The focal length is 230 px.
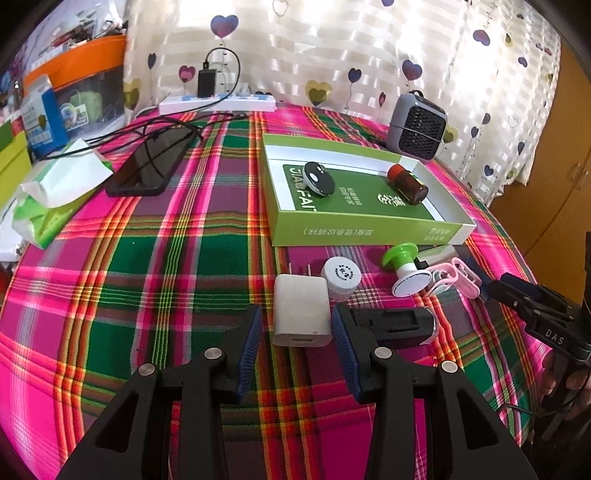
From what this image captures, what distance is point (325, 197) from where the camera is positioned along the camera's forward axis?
0.749 ft

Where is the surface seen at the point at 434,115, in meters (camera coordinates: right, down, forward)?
(0.258, -0.251, 0.307)

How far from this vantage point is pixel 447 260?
7.59 inches

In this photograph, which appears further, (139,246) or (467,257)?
(467,257)

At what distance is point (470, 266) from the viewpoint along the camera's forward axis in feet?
0.695

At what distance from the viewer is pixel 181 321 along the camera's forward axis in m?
0.122

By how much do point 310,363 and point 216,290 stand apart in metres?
0.075

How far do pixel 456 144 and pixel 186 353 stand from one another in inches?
36.48

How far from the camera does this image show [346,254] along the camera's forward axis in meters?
0.185

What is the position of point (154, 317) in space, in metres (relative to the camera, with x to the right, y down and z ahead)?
(-0.088, 0.042, 0.119)

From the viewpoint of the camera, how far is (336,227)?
0.551ft

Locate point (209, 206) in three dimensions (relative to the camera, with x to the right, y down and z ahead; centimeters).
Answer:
(-7.6, -3.9, 19.1)

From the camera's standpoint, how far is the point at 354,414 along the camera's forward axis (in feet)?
0.339

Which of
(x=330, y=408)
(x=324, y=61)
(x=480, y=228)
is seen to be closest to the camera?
(x=330, y=408)

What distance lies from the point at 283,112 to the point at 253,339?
48.4 centimetres

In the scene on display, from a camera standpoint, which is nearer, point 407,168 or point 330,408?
point 330,408

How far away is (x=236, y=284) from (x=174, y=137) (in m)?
0.250

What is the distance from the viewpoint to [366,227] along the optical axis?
0.568 feet

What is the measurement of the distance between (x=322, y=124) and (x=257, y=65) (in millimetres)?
232

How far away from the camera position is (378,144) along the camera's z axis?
396 mm

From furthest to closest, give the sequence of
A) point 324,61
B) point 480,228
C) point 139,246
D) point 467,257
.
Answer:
point 324,61, point 480,228, point 467,257, point 139,246

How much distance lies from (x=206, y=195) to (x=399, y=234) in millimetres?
182

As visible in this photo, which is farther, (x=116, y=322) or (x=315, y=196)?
(x=315, y=196)
